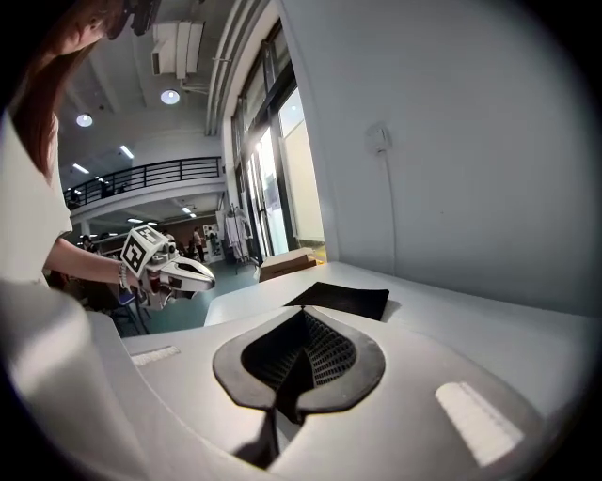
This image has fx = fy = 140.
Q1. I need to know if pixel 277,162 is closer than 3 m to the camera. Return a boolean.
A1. true

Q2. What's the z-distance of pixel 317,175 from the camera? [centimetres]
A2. about 74.0 cm

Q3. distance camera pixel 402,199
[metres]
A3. about 0.432 m

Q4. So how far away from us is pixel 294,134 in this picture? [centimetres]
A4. about 140.2 cm

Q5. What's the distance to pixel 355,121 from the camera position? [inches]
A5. about 19.3 in

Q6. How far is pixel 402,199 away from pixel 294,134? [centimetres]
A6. about 146.9 cm

